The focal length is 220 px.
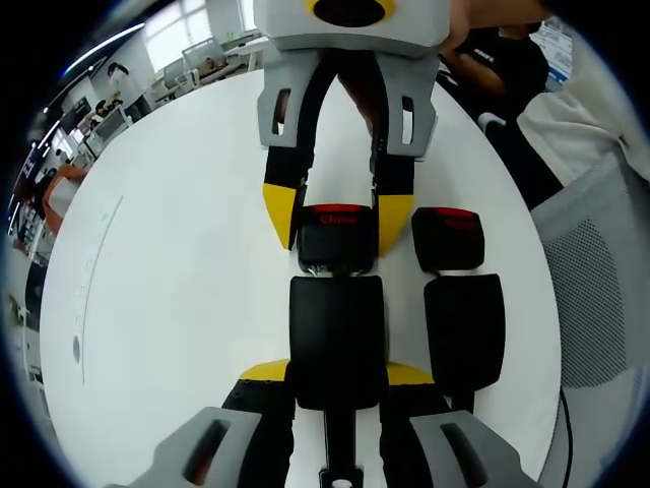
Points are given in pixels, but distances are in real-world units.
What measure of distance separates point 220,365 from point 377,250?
13.7 centimetres

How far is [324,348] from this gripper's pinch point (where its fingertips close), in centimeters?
2.3

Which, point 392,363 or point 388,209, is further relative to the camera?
point 388,209

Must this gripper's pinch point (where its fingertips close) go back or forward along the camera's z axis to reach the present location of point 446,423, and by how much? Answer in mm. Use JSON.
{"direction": "back", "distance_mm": 68}

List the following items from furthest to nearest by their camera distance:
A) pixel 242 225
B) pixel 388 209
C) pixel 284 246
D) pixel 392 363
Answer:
pixel 242 225
pixel 284 246
pixel 388 209
pixel 392 363

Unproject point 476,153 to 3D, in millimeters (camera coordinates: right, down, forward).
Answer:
(189, -143, 215)

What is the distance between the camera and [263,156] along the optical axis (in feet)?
0.672

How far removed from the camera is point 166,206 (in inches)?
7.23

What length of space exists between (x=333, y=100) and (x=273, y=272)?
0.274 meters

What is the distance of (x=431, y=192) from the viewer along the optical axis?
0.182m

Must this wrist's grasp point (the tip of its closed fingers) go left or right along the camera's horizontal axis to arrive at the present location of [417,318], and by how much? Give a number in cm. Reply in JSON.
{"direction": "right", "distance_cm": 5.4}

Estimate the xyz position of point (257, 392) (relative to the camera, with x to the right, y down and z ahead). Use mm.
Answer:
(-31, 53, 71)

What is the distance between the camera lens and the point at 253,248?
0.160m

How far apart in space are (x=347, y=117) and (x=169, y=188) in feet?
0.797

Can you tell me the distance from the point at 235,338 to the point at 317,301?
0.074 m

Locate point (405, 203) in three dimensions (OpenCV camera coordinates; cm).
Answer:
(4.2, -3.4, 12.0)

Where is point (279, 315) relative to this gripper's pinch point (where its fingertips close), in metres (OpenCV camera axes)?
(-0.041, -0.021, 0.025)

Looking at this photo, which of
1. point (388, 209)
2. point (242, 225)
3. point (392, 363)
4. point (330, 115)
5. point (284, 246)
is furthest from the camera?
point (330, 115)

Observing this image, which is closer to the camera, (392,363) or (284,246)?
(392,363)

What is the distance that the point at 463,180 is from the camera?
19.1cm

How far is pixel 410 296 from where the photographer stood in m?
0.145

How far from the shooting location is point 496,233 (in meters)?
0.166

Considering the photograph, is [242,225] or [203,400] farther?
[242,225]

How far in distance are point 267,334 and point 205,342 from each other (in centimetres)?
5.1

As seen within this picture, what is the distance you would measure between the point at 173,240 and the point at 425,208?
0.731ft

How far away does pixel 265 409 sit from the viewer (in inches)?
2.41

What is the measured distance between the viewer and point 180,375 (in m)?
0.119
